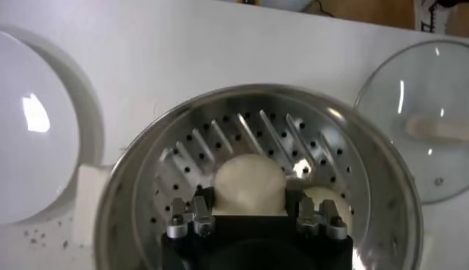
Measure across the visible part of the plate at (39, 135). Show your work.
Physical size ≈ 25.3 cm
Edges: (39, 56), (39, 211)
Size in the image = 211 - 56 = 155 px
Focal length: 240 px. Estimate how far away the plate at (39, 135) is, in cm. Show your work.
Depth = focal length · physical size / size in the image = 240 · 25.3 / 155 = 39.2 cm
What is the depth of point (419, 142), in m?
0.440
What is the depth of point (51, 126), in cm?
39.6
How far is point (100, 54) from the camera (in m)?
0.390
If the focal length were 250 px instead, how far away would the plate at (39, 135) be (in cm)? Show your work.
Depth = focal length · physical size / size in the image = 250 · 25.3 / 155 = 40.8 cm
